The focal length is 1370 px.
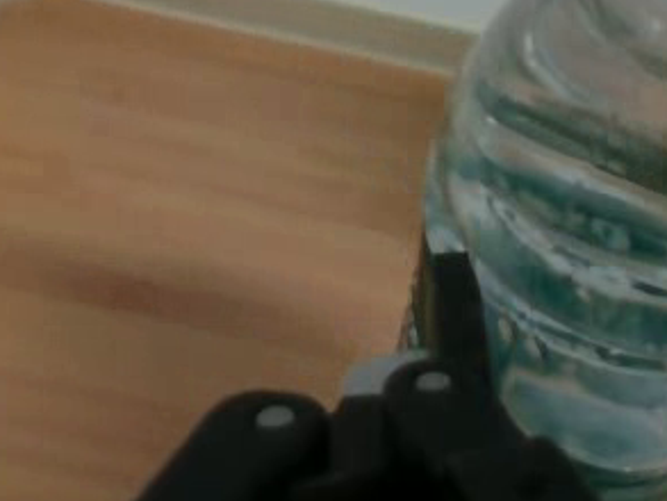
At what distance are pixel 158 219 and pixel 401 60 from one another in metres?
0.086

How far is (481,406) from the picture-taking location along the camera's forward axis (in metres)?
0.141

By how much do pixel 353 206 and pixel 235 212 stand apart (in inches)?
1.29

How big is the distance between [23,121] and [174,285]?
0.216 ft

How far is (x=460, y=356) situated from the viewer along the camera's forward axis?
15.6cm

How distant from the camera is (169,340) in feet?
1.193

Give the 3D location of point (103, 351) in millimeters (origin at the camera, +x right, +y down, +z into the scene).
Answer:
(-59, 26, 361)

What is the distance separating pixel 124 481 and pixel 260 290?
0.061 metres

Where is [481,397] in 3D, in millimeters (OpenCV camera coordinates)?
(15, 15, 143)

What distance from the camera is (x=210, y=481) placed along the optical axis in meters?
0.132

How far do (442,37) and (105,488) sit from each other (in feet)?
0.508

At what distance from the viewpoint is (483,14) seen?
0.417m

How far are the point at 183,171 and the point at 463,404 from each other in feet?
0.826

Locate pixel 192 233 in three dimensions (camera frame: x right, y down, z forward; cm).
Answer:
(-3.8, -0.5, 37.7)

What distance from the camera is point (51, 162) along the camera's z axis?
384 mm

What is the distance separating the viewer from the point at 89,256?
1.222ft

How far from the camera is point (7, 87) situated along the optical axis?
1.291ft

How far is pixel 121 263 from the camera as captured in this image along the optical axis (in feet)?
1.221
